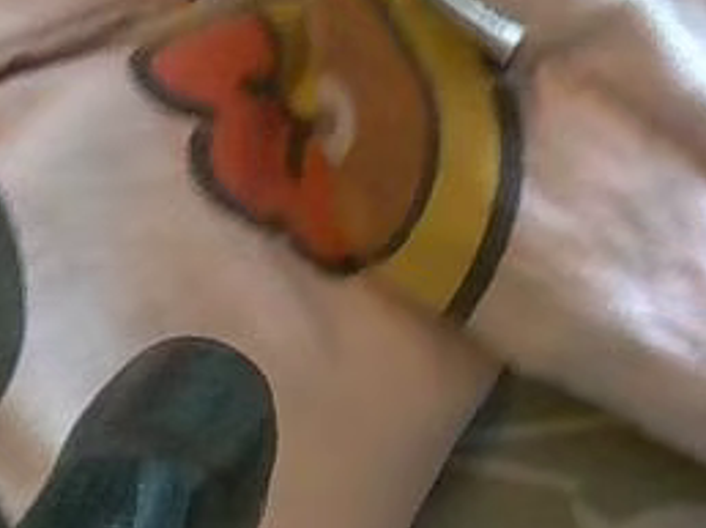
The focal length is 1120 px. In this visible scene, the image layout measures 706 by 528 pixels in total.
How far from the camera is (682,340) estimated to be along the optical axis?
176mm

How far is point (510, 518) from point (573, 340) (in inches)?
2.14

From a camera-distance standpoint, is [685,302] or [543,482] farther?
[543,482]

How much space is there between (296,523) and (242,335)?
3.3cm

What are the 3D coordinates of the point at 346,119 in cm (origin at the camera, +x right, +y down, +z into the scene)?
(-0.1, -2.3, 18.6)

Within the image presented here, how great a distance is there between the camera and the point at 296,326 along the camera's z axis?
189 mm

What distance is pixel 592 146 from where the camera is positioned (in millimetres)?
180

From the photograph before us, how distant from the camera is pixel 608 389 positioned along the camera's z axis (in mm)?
179

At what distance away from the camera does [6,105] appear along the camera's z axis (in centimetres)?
19.4

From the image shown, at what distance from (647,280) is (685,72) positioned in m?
0.04

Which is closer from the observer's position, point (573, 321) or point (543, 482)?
point (573, 321)

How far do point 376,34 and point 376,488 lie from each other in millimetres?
76

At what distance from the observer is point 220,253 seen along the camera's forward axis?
0.19 meters

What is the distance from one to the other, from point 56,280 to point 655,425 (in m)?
0.10

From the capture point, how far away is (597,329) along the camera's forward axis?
0.18 meters

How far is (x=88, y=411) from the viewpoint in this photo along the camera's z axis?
95 millimetres

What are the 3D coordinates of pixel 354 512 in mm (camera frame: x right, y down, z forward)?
(0, 44, 190)

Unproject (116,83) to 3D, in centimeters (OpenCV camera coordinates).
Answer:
(-4.0, -3.0, 19.4)

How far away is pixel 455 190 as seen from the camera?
0.591ft

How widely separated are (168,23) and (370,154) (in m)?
0.05

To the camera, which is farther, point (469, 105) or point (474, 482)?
point (474, 482)
